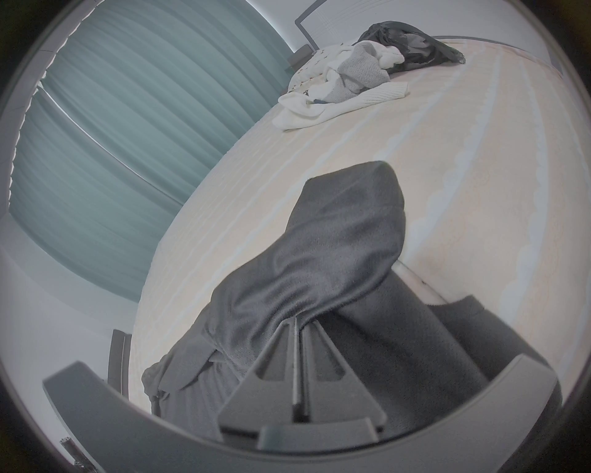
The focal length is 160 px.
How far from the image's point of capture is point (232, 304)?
4.80 inches

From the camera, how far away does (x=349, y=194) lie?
0.118 meters

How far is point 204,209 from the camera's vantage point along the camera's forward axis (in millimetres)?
471

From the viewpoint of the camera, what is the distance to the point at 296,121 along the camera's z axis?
0.302 metres

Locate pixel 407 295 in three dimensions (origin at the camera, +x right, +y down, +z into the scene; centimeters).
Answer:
(6.6, 3.5, 7.9)

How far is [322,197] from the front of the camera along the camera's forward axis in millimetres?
138

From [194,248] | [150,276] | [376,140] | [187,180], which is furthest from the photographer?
[187,180]

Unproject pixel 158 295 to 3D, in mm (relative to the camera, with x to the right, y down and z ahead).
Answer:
(-450, 193, 404)

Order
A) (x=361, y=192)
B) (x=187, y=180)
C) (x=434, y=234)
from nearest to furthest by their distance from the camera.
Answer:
(x=434, y=234) → (x=361, y=192) → (x=187, y=180)

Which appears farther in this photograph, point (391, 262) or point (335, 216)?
point (335, 216)

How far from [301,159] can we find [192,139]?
1355 millimetres

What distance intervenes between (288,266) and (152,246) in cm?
193.3

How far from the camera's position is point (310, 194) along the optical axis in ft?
0.487

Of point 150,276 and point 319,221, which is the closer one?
point 319,221

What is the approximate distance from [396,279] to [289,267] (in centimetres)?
7.1

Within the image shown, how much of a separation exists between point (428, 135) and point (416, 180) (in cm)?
7.1

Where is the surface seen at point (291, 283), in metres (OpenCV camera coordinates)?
(-0.002, 0.032, 0.107)

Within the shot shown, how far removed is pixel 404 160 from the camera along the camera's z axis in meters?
0.126

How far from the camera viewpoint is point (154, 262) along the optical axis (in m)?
0.786

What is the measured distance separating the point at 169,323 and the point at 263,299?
31.0cm

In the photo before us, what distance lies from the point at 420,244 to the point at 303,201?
104 mm

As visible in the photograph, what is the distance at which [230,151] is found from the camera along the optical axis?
839 millimetres

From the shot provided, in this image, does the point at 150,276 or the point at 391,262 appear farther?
the point at 150,276
